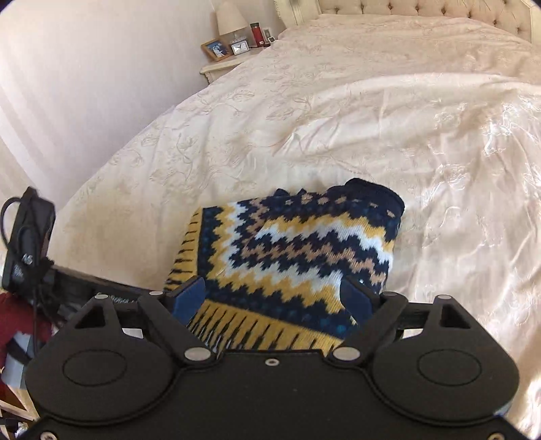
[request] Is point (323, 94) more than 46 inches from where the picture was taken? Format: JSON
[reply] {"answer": false}
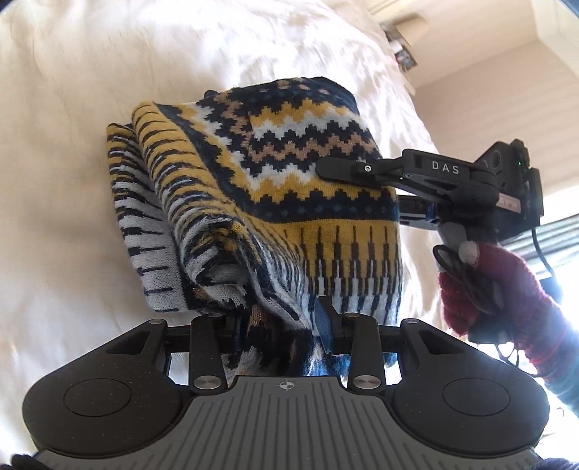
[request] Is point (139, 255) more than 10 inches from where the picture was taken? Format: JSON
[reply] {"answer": false}
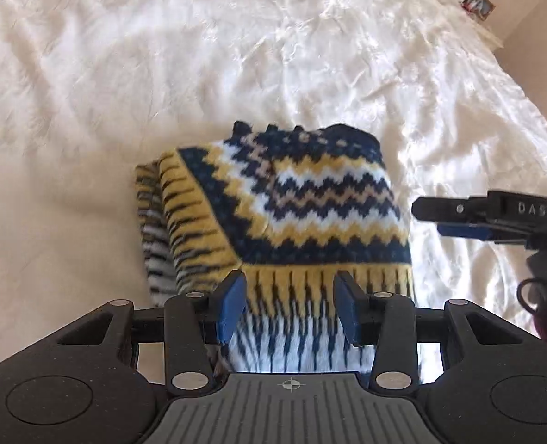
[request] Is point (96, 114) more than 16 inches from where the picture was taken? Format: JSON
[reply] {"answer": false}
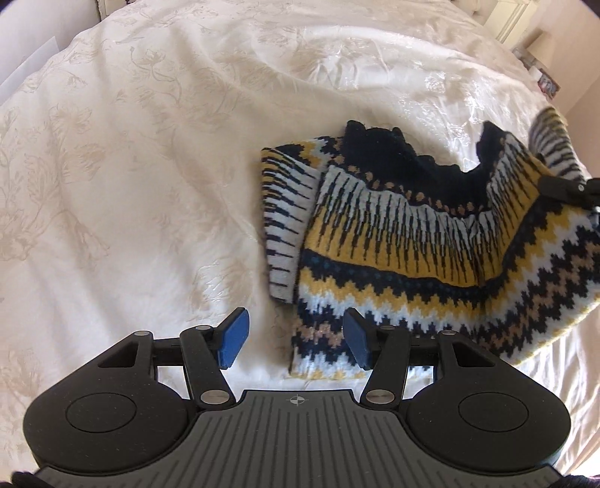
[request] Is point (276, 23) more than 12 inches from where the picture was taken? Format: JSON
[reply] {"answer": true}
